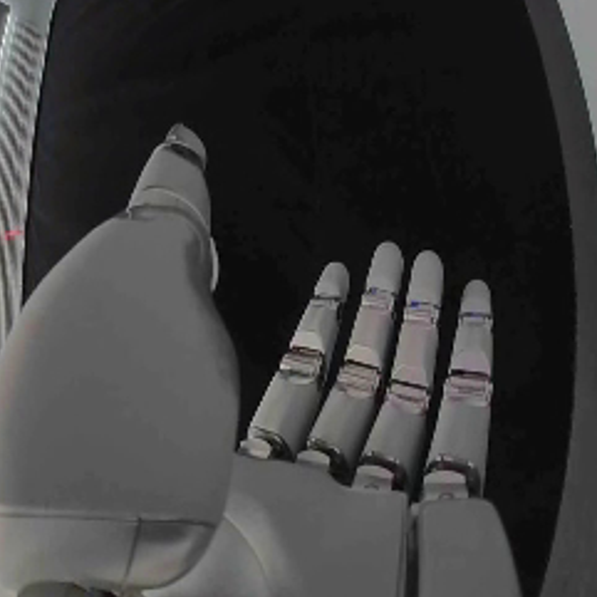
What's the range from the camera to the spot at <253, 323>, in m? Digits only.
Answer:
0.671
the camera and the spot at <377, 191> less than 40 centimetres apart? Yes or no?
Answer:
no
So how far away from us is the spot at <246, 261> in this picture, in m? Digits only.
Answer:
0.680
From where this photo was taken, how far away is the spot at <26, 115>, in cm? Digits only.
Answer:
104.9
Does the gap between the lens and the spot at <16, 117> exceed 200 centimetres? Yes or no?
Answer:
no
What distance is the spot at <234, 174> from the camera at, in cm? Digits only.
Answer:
69.7
